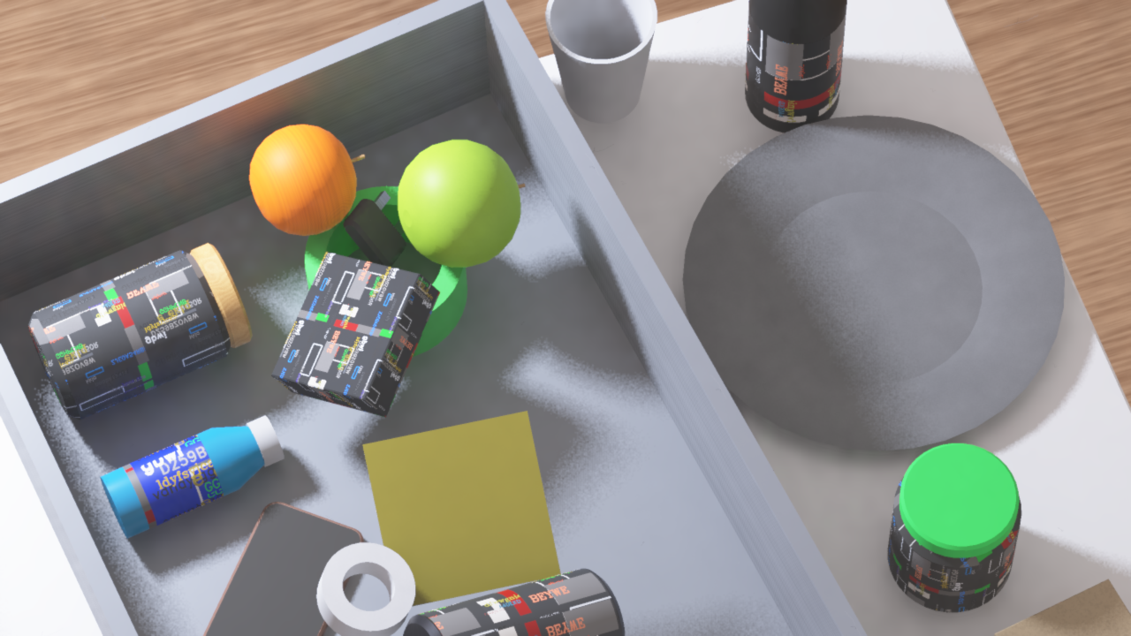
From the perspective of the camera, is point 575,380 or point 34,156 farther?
point 34,156

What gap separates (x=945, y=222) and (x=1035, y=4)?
92.3cm

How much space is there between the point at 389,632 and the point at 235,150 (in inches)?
14.59

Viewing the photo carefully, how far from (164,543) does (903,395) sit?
1.581 ft

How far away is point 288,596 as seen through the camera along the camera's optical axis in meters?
2.422

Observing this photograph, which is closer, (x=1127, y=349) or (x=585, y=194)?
(x=585, y=194)

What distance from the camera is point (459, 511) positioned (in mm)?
2353

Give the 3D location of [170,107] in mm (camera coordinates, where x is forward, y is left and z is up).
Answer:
(3397, 348, 185)

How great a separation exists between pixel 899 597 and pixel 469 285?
13.88 inches

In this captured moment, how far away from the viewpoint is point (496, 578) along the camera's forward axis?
2.352 m

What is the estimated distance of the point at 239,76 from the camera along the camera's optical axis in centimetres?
341.0

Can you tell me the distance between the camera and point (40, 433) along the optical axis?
7.735ft

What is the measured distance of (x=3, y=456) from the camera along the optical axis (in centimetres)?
248.4

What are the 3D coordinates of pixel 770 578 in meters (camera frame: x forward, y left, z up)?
(2.407, -0.127, -0.162)

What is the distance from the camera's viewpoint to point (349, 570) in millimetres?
2325

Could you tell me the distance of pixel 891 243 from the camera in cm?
254.0

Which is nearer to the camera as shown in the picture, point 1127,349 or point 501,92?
point 501,92
